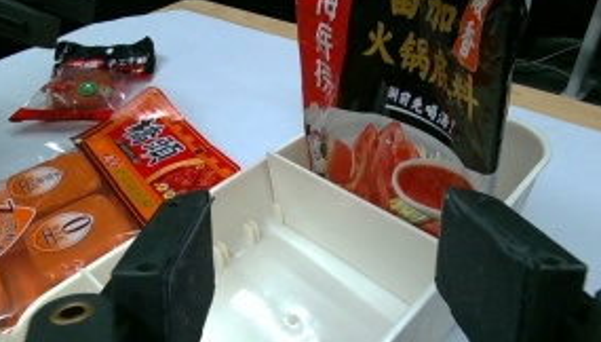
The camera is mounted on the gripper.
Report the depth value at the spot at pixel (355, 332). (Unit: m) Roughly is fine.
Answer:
0.24 m
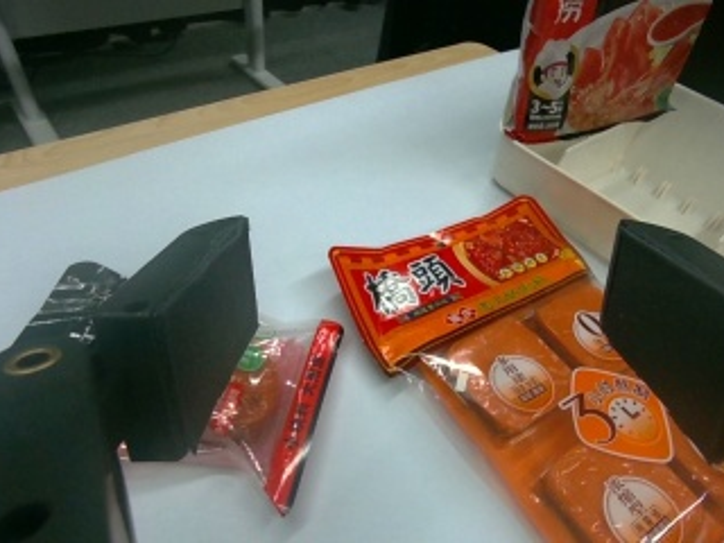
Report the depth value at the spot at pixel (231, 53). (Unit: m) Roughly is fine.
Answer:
2.03 m
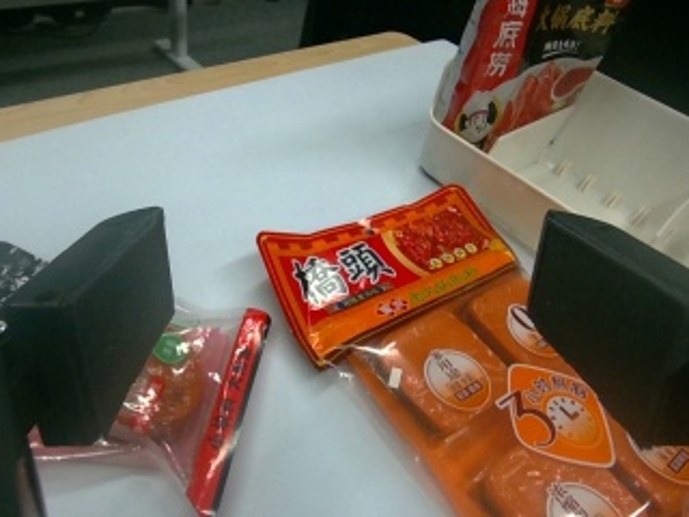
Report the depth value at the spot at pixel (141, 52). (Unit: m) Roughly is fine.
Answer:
1.79 m
